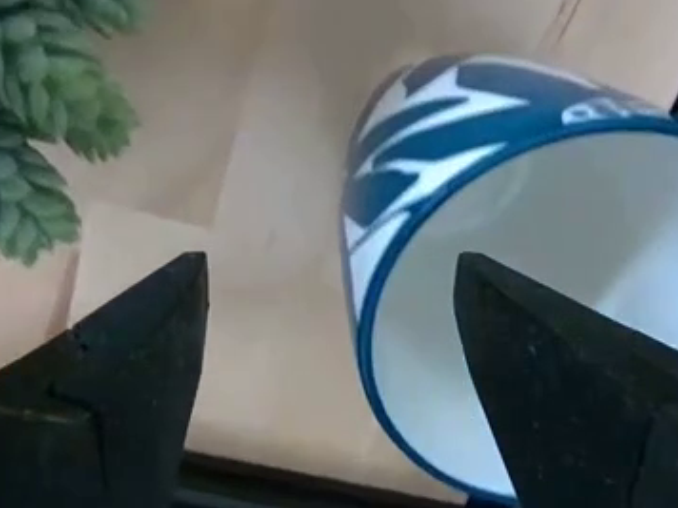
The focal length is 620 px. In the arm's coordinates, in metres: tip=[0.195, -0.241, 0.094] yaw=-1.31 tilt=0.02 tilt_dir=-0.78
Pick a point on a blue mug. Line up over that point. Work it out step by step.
Blue mug: at (459, 185)
Going straight down, the gripper lands at: (335, 255)
Offset right in the image: about 0.019 m
Offset up in the image: about 0.019 m
Image right, in the arm's axes = (cos(yaw), sin(yaw)) = (cos(-1.31), sin(-1.31)) = (0.258, -0.966)
Image up, in the arm's axes = (-sin(yaw), cos(yaw)) = (0.966, 0.258)
Move = offset right * image right + offset up * image up = 0.019 * (0.258, -0.966) + 0.019 * (0.966, 0.258) = (0.023, -0.013) m
Goal = tip + move = (0.195, -0.241) + (0.023, -0.013) = (0.218, -0.254) m
Distance to move = sqrt(0.023^2 + (-0.013)^2) = 0.026 m
Lined up to begin with (within 0.02 m)? 0.026 >= 0.02, so no
